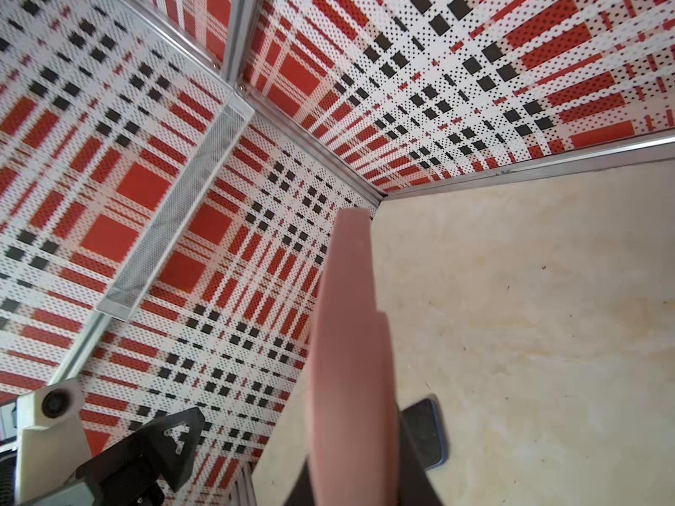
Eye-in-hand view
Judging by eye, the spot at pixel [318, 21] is 41.7 centimetres from the camera.
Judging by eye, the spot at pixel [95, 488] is 19.0 centimetres from the camera.
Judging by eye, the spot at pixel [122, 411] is 62.2 centimetres from the camera.
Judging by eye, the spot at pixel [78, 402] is 27.0 centimetres from the camera.
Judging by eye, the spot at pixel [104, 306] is 57.0 centimetres from the camera.
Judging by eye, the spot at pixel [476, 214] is 46.2 centimetres from the camera.
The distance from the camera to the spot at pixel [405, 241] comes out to 59.3 centimetres.
